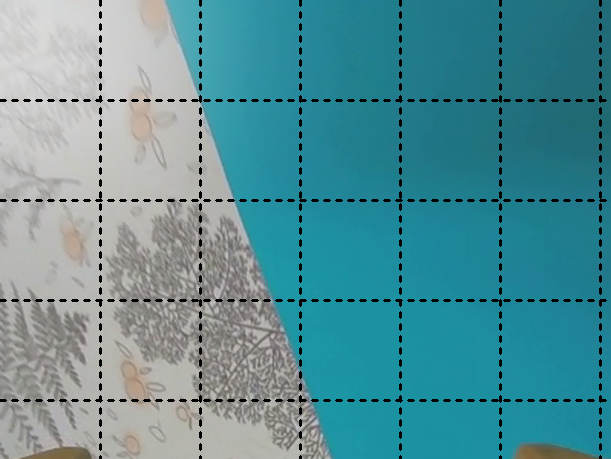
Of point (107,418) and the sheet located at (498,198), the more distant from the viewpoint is point (107,418).
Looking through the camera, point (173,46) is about 0.186 m away.
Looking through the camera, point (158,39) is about 0.189 m away.
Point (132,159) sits 0.203 m from the camera.
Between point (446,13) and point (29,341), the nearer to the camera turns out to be point (446,13).
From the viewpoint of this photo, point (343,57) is 0.153 m away.
